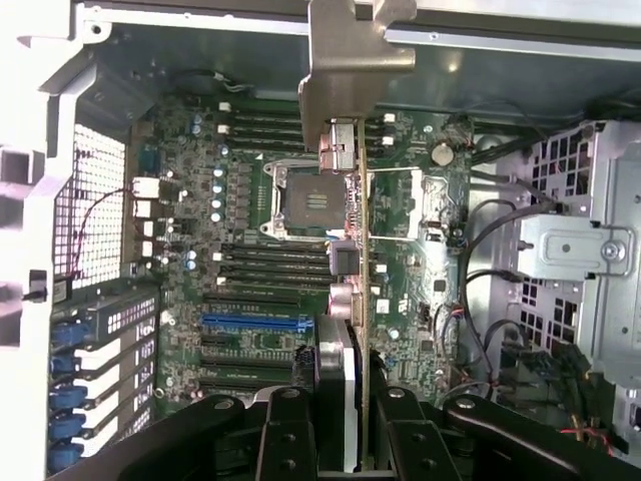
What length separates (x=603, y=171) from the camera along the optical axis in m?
0.293

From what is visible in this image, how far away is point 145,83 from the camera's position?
0.960 feet

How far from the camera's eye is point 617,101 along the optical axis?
0.296 meters

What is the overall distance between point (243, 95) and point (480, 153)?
0.229 meters

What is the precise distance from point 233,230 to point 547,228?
0.261 m

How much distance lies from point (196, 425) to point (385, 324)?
0.981 ft

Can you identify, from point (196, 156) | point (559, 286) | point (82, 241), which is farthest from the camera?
point (196, 156)

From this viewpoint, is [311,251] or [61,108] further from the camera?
[311,251]

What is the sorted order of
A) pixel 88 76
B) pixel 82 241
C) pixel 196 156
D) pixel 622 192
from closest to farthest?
pixel 88 76
pixel 82 241
pixel 622 192
pixel 196 156

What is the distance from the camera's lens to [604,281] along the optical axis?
0.296 m

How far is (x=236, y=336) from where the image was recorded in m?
0.372

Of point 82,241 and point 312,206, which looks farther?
point 312,206

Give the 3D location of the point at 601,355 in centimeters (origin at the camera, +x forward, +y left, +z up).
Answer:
(29.8, -21.5, -8.4)

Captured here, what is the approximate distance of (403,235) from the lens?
0.369 m

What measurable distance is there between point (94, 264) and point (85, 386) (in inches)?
3.40

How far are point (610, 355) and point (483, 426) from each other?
27.9 centimetres

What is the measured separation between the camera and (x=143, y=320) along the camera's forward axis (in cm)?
33.8

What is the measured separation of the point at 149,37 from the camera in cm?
23.7

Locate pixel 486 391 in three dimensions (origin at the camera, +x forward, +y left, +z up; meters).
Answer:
(0.360, -0.153, -0.135)

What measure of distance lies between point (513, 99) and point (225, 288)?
0.297 m

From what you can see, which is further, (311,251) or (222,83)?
(311,251)

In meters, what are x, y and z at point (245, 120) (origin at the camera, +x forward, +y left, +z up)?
(0.360, 0.067, 0.114)

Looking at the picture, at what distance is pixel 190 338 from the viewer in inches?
14.66
